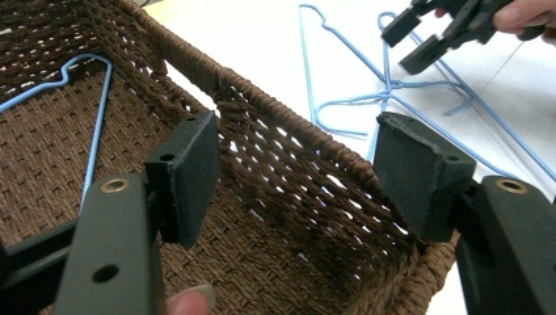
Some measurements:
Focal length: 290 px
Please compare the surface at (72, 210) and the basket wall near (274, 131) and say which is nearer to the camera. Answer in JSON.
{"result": "basket wall near (274, 131)"}
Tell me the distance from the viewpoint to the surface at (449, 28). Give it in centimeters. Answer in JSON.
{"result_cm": 25.8}
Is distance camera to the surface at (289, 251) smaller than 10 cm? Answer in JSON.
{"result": false}
